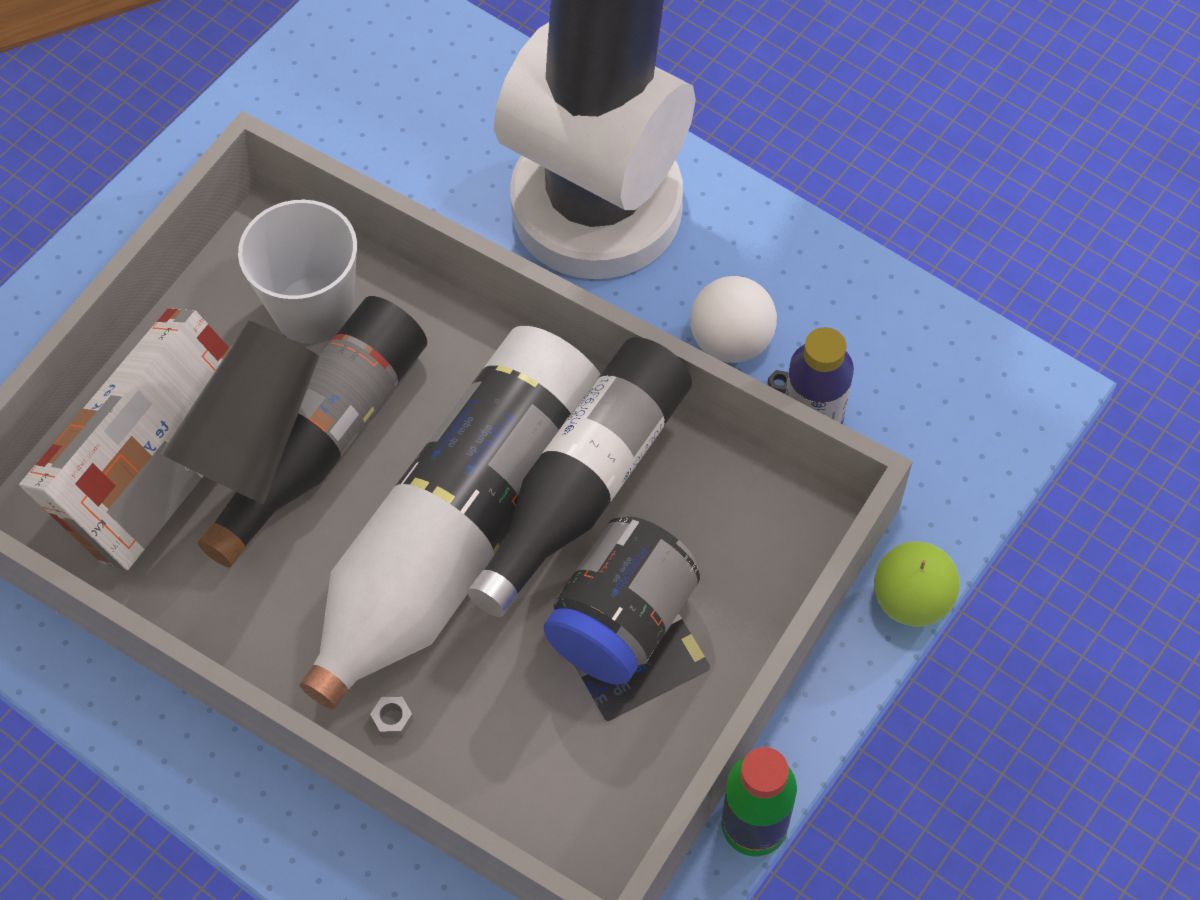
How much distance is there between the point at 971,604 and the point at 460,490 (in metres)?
0.896

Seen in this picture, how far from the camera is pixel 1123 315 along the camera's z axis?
90.79 inches

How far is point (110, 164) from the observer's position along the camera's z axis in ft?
7.947

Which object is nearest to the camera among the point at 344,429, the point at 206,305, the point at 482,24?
the point at 344,429

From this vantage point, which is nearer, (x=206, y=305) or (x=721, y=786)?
(x=721, y=786)

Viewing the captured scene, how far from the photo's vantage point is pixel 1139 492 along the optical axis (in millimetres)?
2199

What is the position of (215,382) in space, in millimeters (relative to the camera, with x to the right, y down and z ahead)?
(-270, -47, 1401)

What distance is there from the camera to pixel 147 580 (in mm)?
1471

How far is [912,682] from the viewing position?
6.881 ft

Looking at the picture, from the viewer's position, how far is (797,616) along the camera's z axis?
54.09 inches

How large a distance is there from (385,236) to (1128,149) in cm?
117.7

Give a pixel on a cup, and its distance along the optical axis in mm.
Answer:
[246,412], 1388 mm

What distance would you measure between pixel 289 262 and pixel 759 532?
42.8 centimetres

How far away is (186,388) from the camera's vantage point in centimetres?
146.8

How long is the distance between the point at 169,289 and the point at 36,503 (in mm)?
207

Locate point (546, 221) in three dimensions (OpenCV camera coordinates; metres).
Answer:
(-0.042, -0.181, 1.578)

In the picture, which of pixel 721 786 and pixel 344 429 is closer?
pixel 721 786

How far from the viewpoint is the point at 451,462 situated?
1.416 metres
